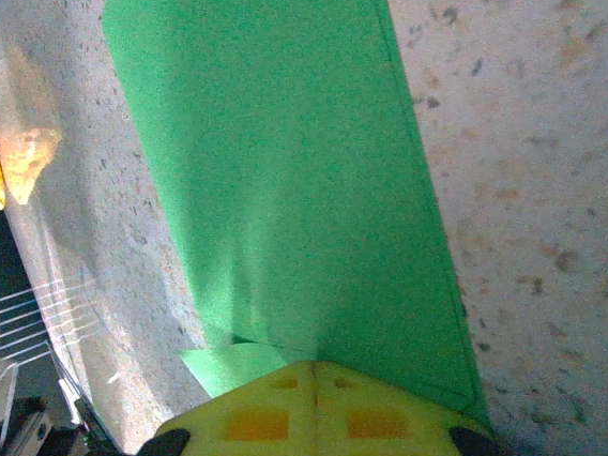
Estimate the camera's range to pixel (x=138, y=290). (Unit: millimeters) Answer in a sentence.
From the lens, pixel (x=138, y=290) is about 187 mm away.
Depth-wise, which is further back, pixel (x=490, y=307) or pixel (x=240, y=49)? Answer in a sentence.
Of pixel (x=490, y=307) and pixel (x=240, y=49), the one sitting further away is pixel (x=240, y=49).
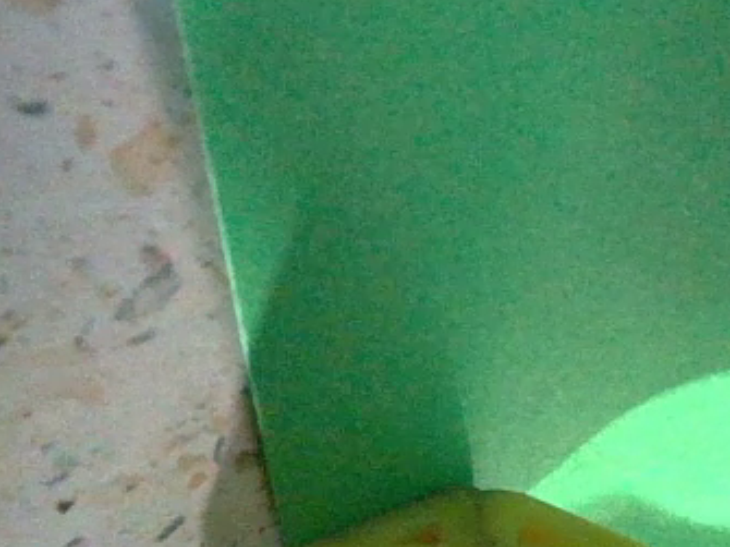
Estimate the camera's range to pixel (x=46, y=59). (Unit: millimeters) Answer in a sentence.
From the lens, pixel (x=46, y=59) is about 46 mm away.
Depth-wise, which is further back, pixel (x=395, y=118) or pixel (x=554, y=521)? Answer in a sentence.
Of pixel (x=395, y=118) and pixel (x=554, y=521), the one sitting further away is pixel (x=554, y=521).
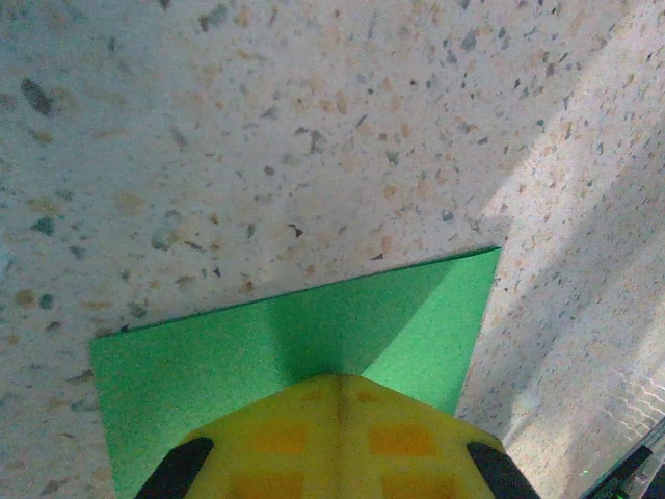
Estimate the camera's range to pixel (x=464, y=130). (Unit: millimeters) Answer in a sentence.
From the lens, pixel (x=464, y=130) is about 83 mm away.
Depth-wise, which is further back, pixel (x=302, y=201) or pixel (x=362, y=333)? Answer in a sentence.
Of pixel (x=302, y=201) and pixel (x=362, y=333), the one sitting further away is pixel (x=362, y=333).
